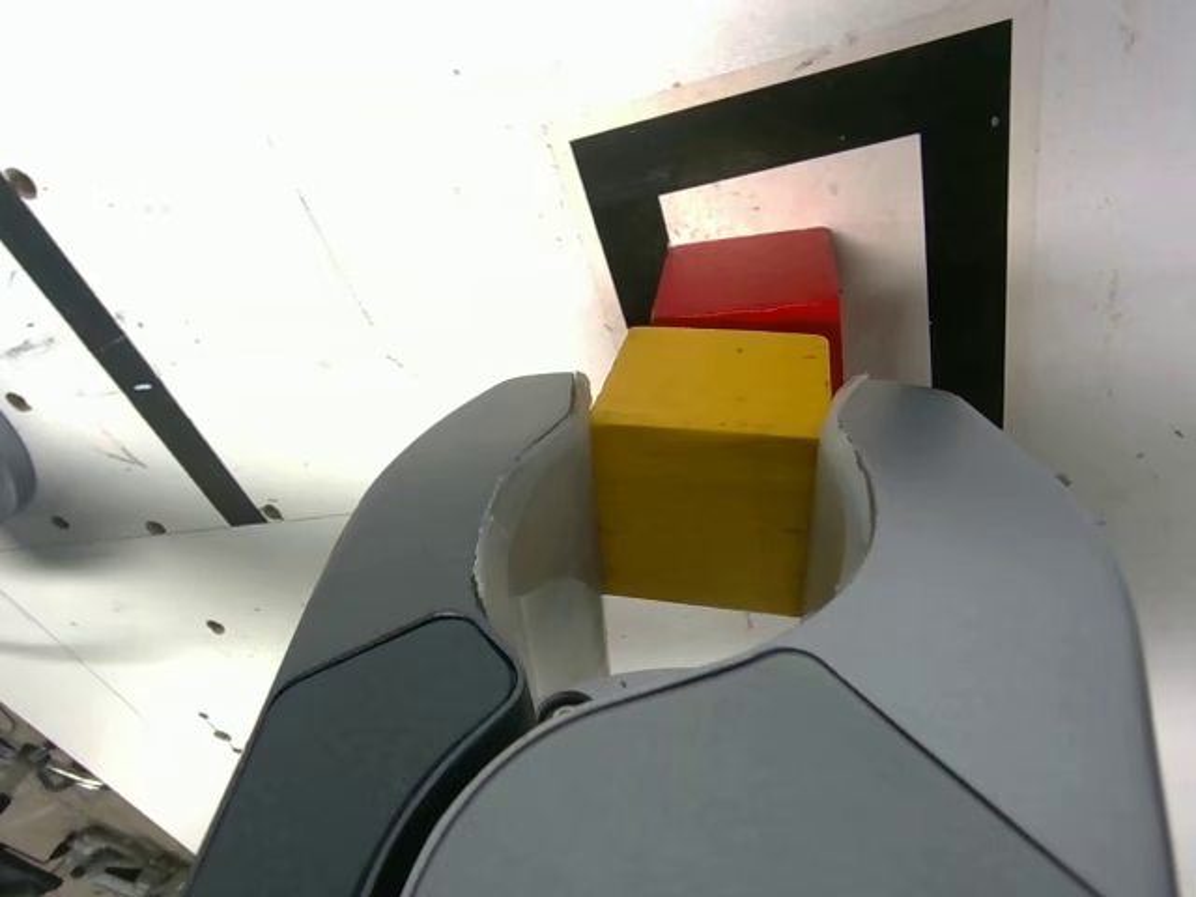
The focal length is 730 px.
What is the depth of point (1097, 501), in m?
0.21
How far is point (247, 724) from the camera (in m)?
0.41
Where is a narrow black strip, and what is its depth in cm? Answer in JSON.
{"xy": [113, 346], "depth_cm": 25.1}
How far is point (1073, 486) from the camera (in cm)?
21.3
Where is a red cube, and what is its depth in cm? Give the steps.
Location: (748, 296)
Opposite edges: (654, 309), (840, 309)
Span in the image = 840 − 654 = 186 px
Actual span ≈ 3.9 cm
Distance from the camera = focal length × actual span ÷ span in the image = 730 × 3.9 ÷ 186 = 15.3 cm
